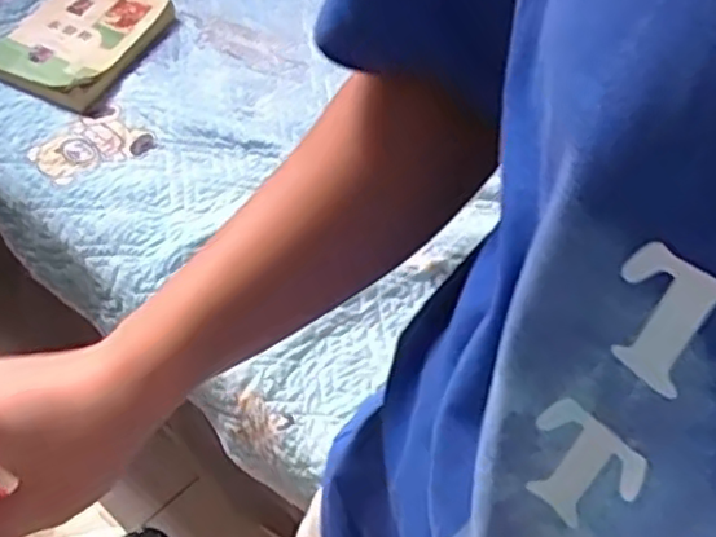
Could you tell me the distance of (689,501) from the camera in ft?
0.709

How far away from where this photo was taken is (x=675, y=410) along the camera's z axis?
0.709 ft

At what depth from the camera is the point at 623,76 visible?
0.660 feet

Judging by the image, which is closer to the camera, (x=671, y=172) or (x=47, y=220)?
(x=671, y=172)

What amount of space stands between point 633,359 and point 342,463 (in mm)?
232

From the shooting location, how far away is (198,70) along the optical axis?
1118mm

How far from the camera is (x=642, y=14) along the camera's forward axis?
7.82 inches

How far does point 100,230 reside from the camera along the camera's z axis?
3.093 ft

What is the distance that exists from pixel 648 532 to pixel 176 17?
43.02 inches

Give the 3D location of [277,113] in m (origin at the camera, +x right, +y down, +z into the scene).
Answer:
(-0.113, -0.202, 1.092)

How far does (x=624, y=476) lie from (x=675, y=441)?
0.062 ft

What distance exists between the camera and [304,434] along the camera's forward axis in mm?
839

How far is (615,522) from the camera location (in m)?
0.233

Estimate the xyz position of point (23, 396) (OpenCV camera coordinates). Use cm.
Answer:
(-14.4, 5.5, 33.0)

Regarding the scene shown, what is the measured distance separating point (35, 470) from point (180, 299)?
0.099 metres

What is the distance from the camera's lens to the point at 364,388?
0.870 meters

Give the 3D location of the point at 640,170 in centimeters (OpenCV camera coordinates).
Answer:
(6.2, -2.2, 20.0)

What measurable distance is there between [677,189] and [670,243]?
0.045ft

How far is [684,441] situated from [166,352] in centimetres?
21.8
